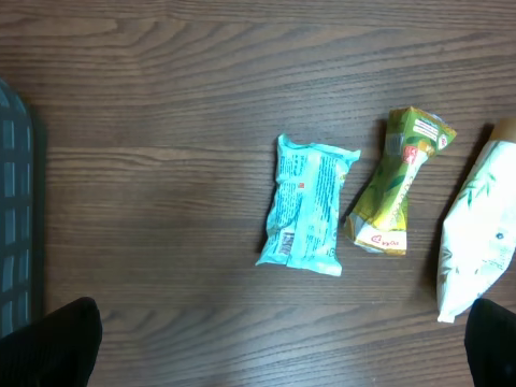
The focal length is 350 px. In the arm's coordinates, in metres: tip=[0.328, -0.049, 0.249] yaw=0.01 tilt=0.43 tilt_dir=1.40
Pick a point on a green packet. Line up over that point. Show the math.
Green packet: pixel (418, 132)
Spot straight below the gripper: (255, 219)
Gap right in the picture: about 0.137 m
Gap up in the picture: about 0.081 m
Picture right, in the arm's axes = (cos(yaw), sin(yaw)) = (cos(0.01), sin(0.01)) = (1.000, 0.010)
Picture up, in the arm's axes = (-sin(yaw), cos(yaw)) = (-0.010, 1.000)
Move = gap right * picture right + gap up * picture up = 0.137 * (1.000, 0.010) + 0.081 * (-0.010, 1.000) = (0.136, 0.082) m
Target = tip + move = (0.328, -0.049) + (0.136, 0.082) = (0.464, 0.033) m
Distance to move = sqrt(0.136^2 + 0.082^2) = 0.159 m
Lined up to begin with (within 0.02 m)? 0.159 >= 0.02, so no
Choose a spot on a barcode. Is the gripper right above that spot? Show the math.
Barcode: pixel (287, 240)
Spot straight below the gripper: (255, 219)
Gap right in the picture: about 0.030 m
Gap up in the picture: about -0.017 m
Picture right, in the arm's axes = (cos(yaw), sin(yaw)) = (cos(0.01), sin(0.01)) = (1.000, 0.010)
Picture up, in the arm's axes = (-sin(yaw), cos(yaw)) = (-0.010, 1.000)
Move = gap right * picture right + gap up * picture up = 0.030 * (1.000, 0.010) + (-0.017) * (-0.010, 1.000) = (0.030, -0.017) m
Target = tip + move = (0.328, -0.049) + (0.030, -0.017) = (0.358, -0.066) m
Distance to move = sqrt(0.030^2 + (-0.017)^2) = 0.034 m
Lined up (within 0.02 m)? 0.034 >= 0.02, so no
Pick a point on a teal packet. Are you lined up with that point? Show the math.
Teal packet: pixel (313, 166)
Spot straight below the gripper: (255, 219)
Gap right in the picture: about 0.054 m
Gap up in the picture: about 0.052 m
Picture right, in the arm's axes = (cos(yaw), sin(yaw)) = (cos(0.01), sin(0.01)) = (1.000, 0.010)
Picture up, in the arm's axes = (-sin(yaw), cos(yaw)) = (-0.010, 1.000)
Move = gap right * picture right + gap up * picture up = 0.054 * (1.000, 0.010) + 0.052 * (-0.010, 1.000) = (0.053, 0.053) m
Target = tip + move = (0.328, -0.049) + (0.053, 0.053) = (0.381, 0.004) m
Distance to move = sqrt(0.053^2 + 0.053^2) = 0.075 m
Lined up (within 0.02 m)? 0.075 >= 0.02, so no
